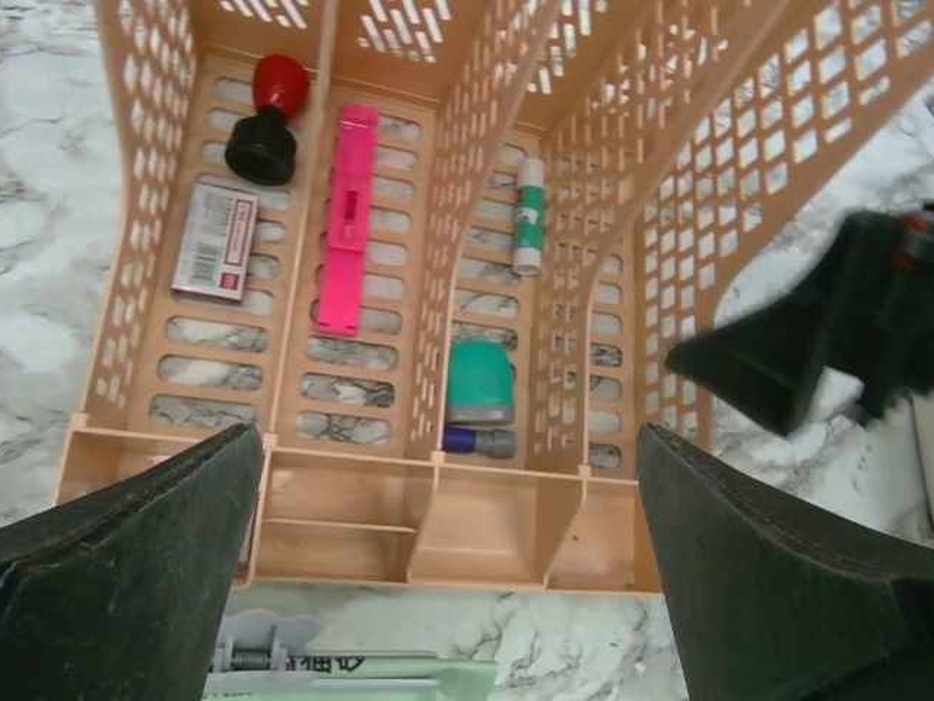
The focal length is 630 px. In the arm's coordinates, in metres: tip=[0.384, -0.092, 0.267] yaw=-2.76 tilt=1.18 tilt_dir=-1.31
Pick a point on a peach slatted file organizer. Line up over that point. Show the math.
Peach slatted file organizer: at (692, 105)
Going straight down, the gripper lands at: (341, 505)
Offset right in the picture ≈ 0.139 m
Offset up in the picture ≈ 0.179 m
Picture right, in the arm's axes = (cos(yaw), sin(yaw)) = (cos(-2.76), sin(-2.76)) = (-0.928, -0.372)
Picture up, in the arm's axes = (-sin(yaw), cos(yaw)) = (0.372, -0.928)
Move = offset right · picture right + offset up · picture up = 0.139 · (-0.928, -0.372) + 0.179 · (0.372, -0.928) = (-0.062, -0.218) m
New position = tip + move = (0.384, -0.092) + (-0.062, -0.218) = (0.322, -0.310) m
Length of the move = √((-0.062)² + (-0.218)²) = 0.227 m
Already lined up (within 0.02 m)? 0.227 ≥ 0.02, so no
